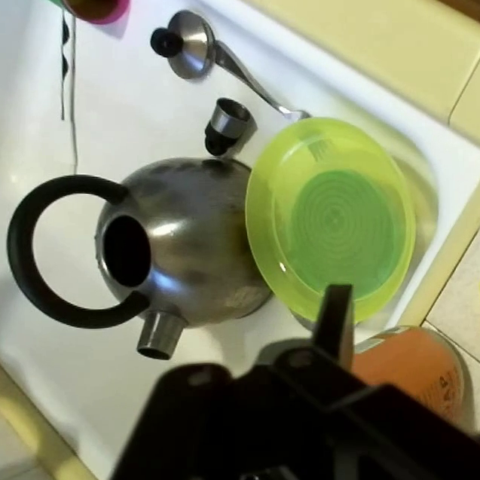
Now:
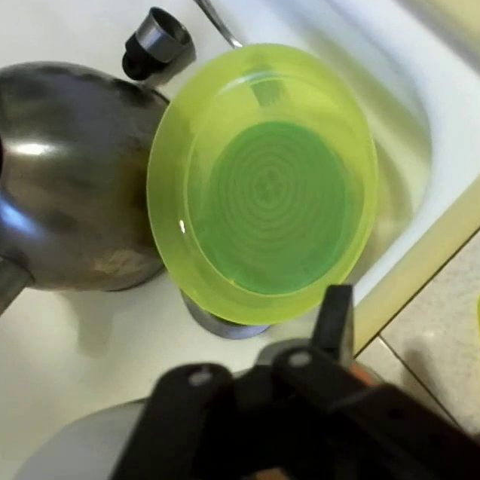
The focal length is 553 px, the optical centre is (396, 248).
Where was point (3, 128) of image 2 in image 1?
[143, 221]
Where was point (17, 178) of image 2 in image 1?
[161, 253]
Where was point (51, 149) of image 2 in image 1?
[177, 227]
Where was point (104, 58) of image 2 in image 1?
[190, 144]
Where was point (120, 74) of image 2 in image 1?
[206, 154]
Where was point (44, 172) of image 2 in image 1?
[177, 244]
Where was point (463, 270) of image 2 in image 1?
[468, 268]
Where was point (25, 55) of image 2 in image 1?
[132, 152]
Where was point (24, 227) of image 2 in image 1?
[173, 287]
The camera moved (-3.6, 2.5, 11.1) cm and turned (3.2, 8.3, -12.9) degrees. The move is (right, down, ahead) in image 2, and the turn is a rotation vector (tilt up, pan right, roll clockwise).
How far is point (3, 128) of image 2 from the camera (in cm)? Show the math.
In image 1: (143, 221)
Lens distortion: small
Without the rotation = (143, 221) rotated by (-3.2, -8.3, 12.9) degrees = (51, 181)
Parallax in y = 181 − 128 = 53 px
Pixels from centre = 181 − 248 = -67 px
Depth = (focal length × move down − pixels from centre × move ahead) / parallax = (553 × 2.5 − (-67) × 11.1) / 53 = (1382.5 − (-743.7)) / 53 = 2126.2 / 53 = 40.1 cm
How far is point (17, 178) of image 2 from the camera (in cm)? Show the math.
In image 1: (161, 253)
Lens distortion: small
Without the rotation = (161, 253) rotated by (-3.2, -8.3, 12.9) degrees = (62, 219)
Parallax in x = 62 − 17 = 45 px
Pixels from centre = 62 − 396 = -334 px
Depth = (focal length × move right − pixels from centre × move ahead) / parallax = (553 × (-3.6) − (-334) × 11.1) / 45 = (-1990.8 − (-3707.4)) / 45 = 1716.6 / 45 = 38.1 cm
